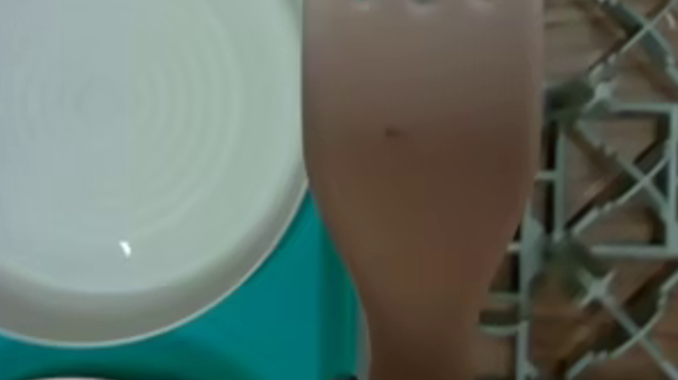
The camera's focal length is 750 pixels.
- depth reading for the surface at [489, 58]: 9 cm
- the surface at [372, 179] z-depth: 9 cm
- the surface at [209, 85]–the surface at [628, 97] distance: 16 cm
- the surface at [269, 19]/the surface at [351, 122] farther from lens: the surface at [269, 19]
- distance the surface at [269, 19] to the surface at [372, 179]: 21 cm
